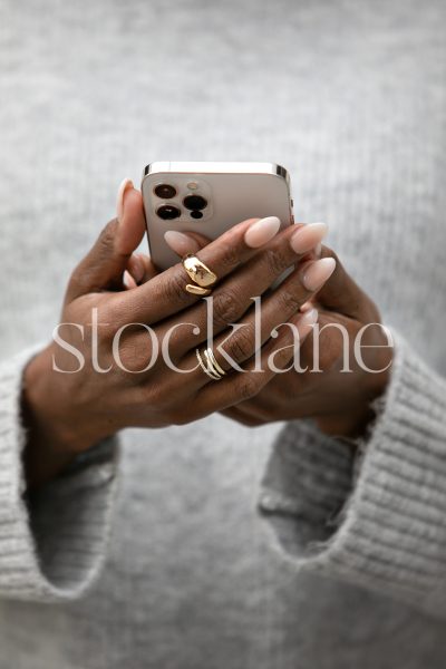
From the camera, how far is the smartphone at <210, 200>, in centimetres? 61.6 cm
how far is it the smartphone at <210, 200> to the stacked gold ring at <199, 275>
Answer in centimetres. 3.8 cm
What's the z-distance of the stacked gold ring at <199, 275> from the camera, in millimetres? 606 mm
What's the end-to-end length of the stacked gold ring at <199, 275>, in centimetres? 2.1 cm
